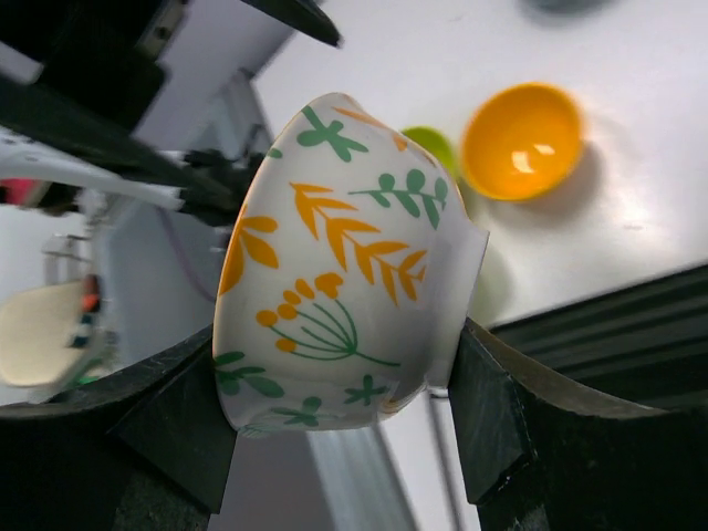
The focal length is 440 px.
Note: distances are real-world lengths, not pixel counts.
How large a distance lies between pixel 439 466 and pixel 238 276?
414 mm

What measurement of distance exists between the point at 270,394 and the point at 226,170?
50.3 centimetres

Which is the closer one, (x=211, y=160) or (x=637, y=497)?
(x=637, y=497)

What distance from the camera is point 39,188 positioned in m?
1.21

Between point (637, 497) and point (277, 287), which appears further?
point (277, 287)

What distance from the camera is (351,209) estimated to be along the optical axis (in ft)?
0.34

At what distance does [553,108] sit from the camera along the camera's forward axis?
1.302ft

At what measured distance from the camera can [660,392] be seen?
315 millimetres

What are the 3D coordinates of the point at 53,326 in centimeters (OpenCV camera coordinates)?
(-98.0, 20.2, 136.4)

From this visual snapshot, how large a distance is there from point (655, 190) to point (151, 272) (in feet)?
2.67

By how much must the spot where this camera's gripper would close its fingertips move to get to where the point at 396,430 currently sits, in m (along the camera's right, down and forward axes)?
(0.043, 0.166, 0.328)

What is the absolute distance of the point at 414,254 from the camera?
0.11 m

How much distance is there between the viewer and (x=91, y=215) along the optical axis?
1.05 m

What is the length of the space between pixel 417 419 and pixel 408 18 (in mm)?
503

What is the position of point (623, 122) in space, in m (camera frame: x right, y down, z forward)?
(0.239, -0.130, 0.395)

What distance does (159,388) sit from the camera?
0.08 meters

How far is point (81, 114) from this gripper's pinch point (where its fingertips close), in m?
0.13

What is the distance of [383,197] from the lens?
0.11 m

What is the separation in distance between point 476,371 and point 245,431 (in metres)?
0.07

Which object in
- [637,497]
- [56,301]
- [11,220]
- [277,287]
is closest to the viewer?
[637,497]

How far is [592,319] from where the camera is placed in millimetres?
353

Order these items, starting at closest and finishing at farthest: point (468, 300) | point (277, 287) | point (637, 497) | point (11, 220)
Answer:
point (637, 497), point (277, 287), point (468, 300), point (11, 220)

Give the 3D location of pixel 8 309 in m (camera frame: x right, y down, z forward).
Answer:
(-1.106, 0.143, 1.342)

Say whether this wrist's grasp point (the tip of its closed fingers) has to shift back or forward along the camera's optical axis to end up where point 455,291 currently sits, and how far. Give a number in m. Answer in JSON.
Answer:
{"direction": "back", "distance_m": 0.033}

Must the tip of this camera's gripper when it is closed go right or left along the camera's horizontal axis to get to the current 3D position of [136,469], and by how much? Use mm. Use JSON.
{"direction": "left", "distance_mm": 33}

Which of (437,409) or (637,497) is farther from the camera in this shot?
(437,409)

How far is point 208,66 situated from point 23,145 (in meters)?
0.39
